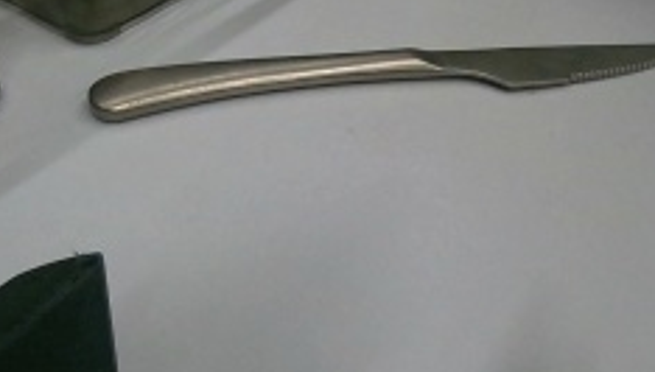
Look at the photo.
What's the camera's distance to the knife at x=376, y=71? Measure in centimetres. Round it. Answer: 21
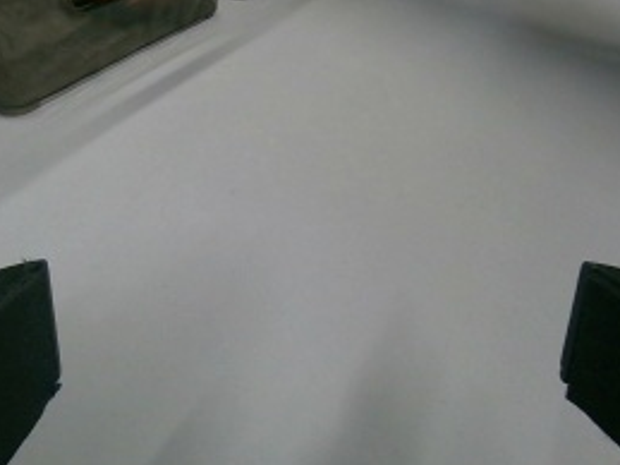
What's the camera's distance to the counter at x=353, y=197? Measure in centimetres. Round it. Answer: 21
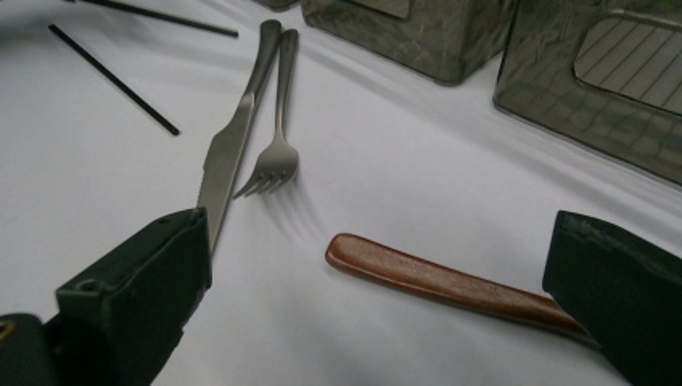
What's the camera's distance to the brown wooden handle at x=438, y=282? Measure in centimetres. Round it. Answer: 13
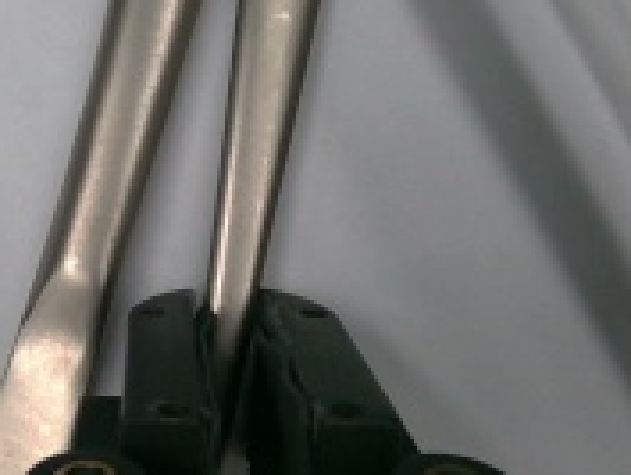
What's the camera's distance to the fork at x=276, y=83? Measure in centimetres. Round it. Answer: 11
